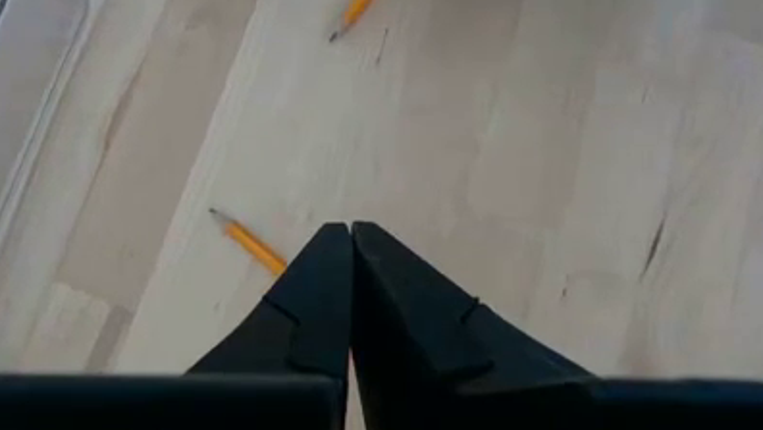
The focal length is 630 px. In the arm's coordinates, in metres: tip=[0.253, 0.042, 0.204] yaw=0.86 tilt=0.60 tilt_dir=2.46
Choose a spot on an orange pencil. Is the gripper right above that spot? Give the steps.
Orange pencil: at (234, 228)
Going straight down, the gripper lands at: (324, 291)
Gap right in the image ≈ -0.046 m
Gap up in the image ≈ 0.032 m
Image right, in the arm's axes = (cos(yaw), sin(yaw)) = (cos(0.86), sin(0.86)) = (0.652, 0.758)
Image up, in the arm's axes = (-sin(yaw), cos(yaw)) = (-0.758, 0.652)
Move = gap right × image right + gap up × image up = -0.046 × (0.652, 0.758) + 0.032 × (-0.758, 0.652) = (-0.054, -0.014) m
Goal = tip + move = (0.253, 0.042) + (-0.054, -0.014) = (0.199, 0.028) m
Distance to move = √((-0.054)² + (-0.014)²) = 0.056 m
Lined up (within 0.02 m)? 0.056 ≥ 0.02, so no
